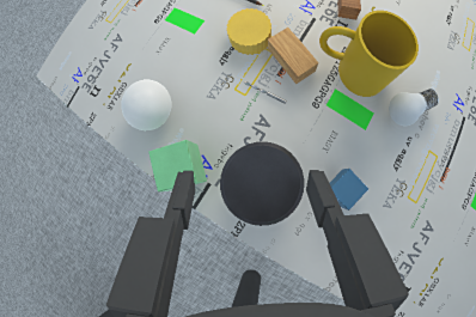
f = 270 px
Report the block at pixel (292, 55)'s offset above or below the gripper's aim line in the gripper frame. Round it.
5 cm up

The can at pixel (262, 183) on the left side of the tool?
No

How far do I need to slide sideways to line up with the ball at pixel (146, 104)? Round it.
12 cm to the left

